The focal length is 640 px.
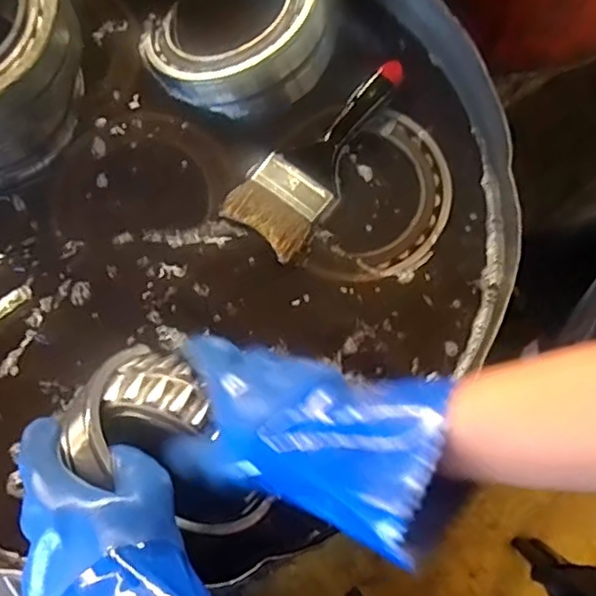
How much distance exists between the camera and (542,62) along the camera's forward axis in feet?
2.28

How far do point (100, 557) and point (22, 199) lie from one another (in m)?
0.32

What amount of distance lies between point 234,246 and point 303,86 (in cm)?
18.0

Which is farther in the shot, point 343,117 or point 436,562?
point 436,562

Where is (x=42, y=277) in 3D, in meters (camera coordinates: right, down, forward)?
(-0.213, -0.017, 0.529)

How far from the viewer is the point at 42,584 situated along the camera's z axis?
381mm

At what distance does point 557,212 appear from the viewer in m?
0.88

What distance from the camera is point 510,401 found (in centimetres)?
31.5

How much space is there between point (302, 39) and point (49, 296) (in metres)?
0.32

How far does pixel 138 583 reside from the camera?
1.157ft

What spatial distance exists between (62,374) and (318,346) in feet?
0.68

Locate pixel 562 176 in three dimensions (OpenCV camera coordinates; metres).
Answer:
(0.373, -0.171, 0.896)

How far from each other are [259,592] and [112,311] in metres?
0.42

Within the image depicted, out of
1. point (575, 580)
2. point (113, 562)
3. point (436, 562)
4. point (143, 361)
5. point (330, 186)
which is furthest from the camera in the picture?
point (436, 562)

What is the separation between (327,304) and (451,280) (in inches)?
4.11

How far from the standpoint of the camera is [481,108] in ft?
1.75

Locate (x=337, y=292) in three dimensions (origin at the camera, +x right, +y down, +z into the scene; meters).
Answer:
(0.032, -0.005, 0.520)

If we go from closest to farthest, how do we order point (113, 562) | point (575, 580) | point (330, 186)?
point (113, 562) < point (330, 186) < point (575, 580)

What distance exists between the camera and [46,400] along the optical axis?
50.2 centimetres

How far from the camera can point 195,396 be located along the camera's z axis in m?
0.45

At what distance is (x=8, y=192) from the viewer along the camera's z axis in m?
0.55

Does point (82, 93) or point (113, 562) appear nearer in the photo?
point (113, 562)

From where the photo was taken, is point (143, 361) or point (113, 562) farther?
point (143, 361)
